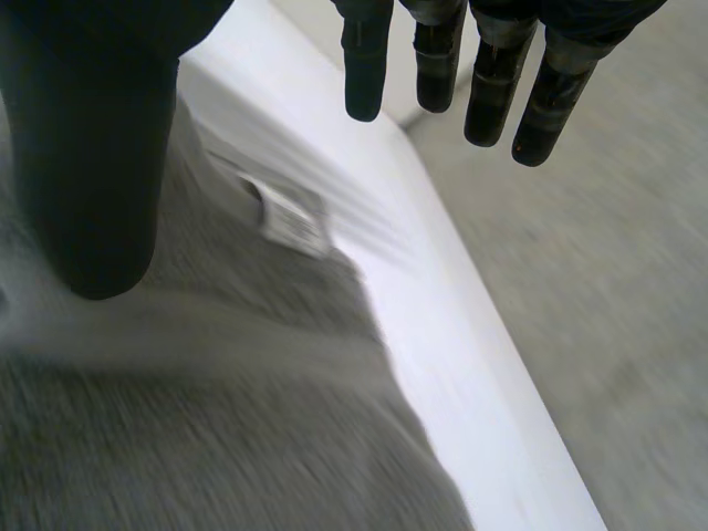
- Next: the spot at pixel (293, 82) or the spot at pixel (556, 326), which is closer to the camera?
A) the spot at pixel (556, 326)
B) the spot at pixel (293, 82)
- B) the spot at pixel (293, 82)
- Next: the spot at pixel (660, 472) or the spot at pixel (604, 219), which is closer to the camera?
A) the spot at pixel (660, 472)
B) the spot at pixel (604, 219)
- A) the spot at pixel (660, 472)
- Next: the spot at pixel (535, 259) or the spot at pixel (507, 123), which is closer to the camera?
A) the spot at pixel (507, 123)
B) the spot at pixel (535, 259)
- B) the spot at pixel (535, 259)
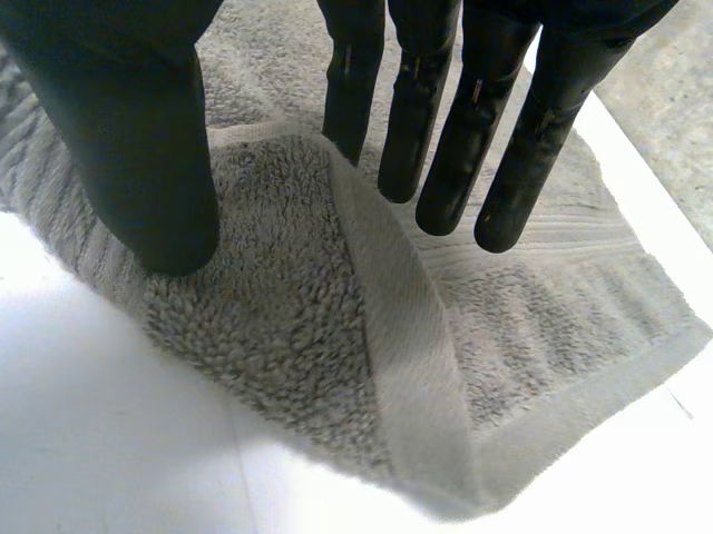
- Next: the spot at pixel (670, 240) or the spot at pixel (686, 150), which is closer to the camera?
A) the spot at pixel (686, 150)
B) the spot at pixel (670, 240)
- B) the spot at pixel (670, 240)
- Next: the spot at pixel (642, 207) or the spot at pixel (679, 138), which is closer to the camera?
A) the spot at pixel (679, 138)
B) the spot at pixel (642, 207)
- B) the spot at pixel (642, 207)
